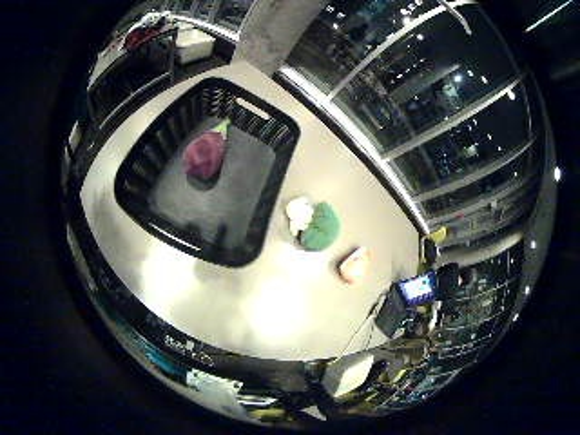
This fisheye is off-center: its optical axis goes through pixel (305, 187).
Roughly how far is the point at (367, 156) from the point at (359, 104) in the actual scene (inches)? approximately 32.6 in
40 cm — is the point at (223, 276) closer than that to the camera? yes
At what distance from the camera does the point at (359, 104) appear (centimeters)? approximately 177.1 cm
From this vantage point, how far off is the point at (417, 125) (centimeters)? approximately 162.0 cm
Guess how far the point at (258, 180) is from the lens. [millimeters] approximately 374 mm
